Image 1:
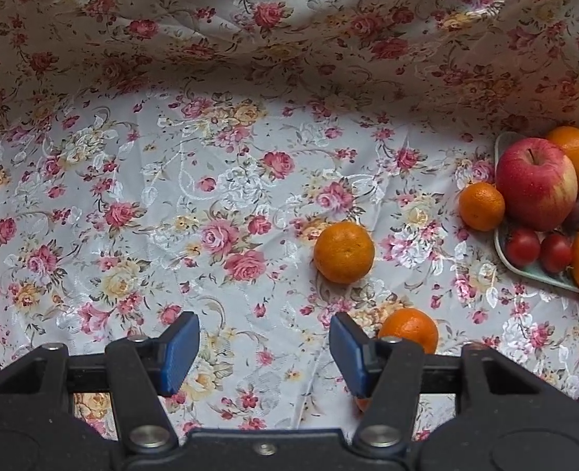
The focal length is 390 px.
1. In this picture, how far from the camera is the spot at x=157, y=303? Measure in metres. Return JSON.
{"answer_m": 0.271}
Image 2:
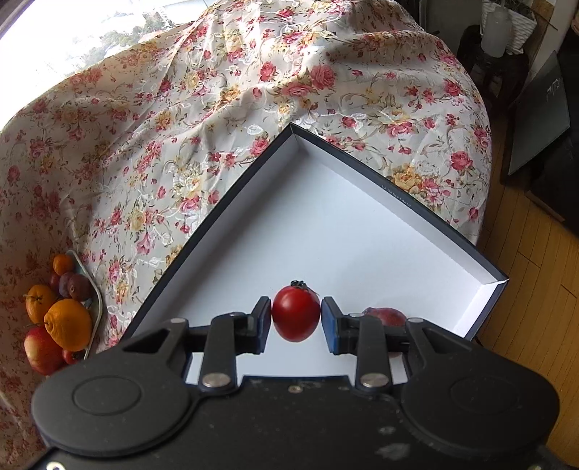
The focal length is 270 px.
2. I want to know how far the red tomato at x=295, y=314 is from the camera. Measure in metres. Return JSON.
{"answer_m": 0.130}
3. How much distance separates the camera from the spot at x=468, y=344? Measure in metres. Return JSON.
{"answer_m": 0.065}
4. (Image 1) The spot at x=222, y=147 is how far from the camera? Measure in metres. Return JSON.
{"answer_m": 0.319}
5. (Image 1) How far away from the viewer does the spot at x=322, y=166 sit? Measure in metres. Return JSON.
{"answer_m": 0.320}
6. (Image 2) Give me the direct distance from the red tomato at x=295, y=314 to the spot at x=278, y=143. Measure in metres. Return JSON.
{"answer_m": 0.150}
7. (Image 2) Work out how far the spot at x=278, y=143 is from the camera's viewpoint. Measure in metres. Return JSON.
{"answer_m": 0.221}
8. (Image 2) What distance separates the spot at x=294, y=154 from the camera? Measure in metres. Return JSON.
{"answer_m": 0.246}
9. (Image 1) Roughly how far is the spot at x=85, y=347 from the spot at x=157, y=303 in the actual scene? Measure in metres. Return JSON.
{"answer_m": 0.066}
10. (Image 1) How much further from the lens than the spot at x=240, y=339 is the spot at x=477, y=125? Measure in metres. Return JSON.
{"answer_m": 0.080}
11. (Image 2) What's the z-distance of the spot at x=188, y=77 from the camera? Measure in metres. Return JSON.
{"answer_m": 0.325}
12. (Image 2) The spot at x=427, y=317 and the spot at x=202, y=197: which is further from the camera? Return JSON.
{"answer": "spot at x=202, y=197"}
